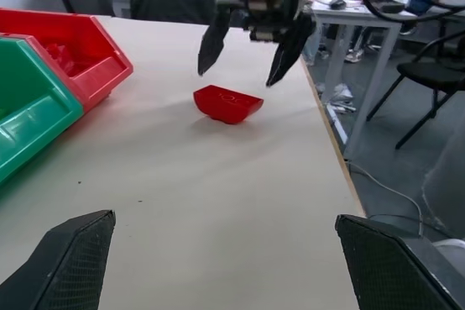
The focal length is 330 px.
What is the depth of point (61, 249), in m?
0.07
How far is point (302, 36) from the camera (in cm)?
31.5
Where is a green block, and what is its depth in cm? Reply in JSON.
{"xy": [24, 94], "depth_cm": 26.5}
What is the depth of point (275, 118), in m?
0.34
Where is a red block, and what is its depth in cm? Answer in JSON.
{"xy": [230, 107], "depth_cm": 31.6}
